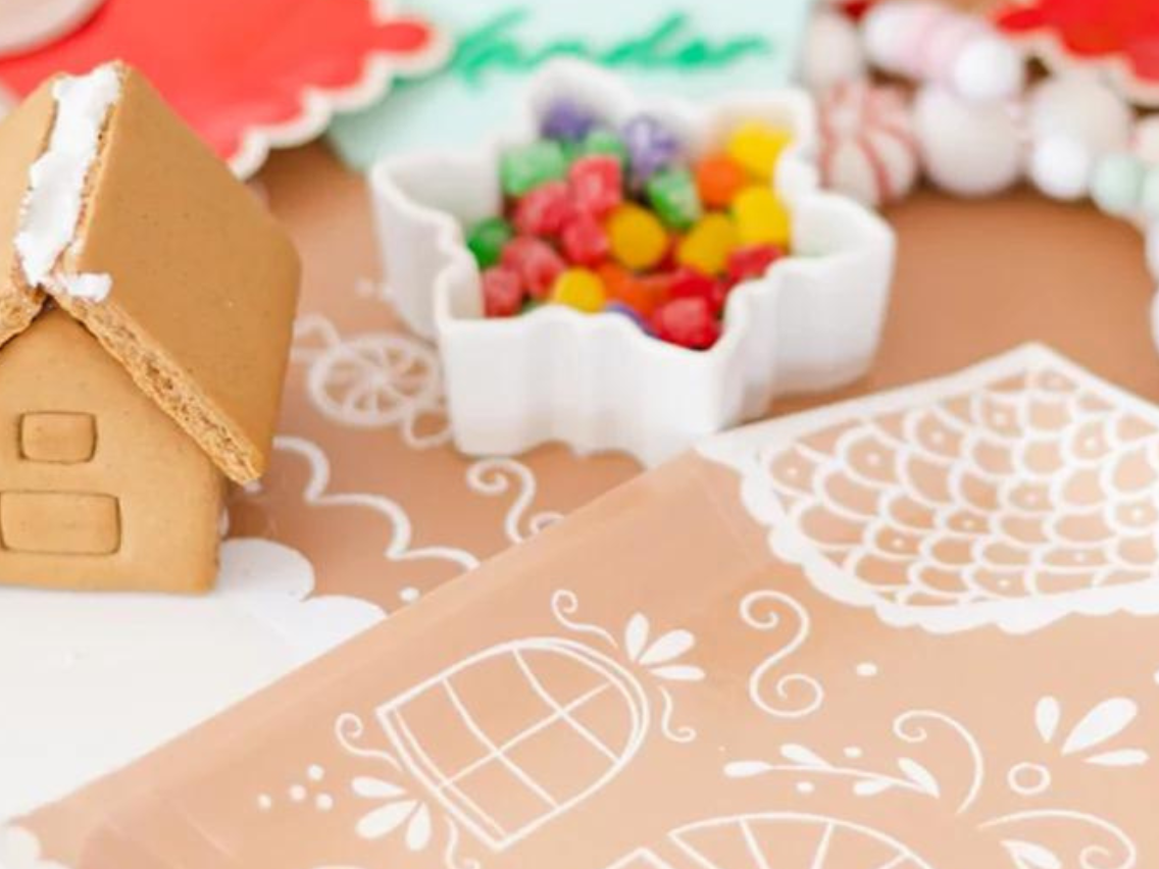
closest to lens, the mint gift tag located at (589, 21) or the surface at (270, 809)	surface at (270, 809)
sensor-to-white tree-shaped ceramic bowl located at (612, 349) distance (inches)	31.1
the surface at (1041, 367) range from camera (inches)	32.0
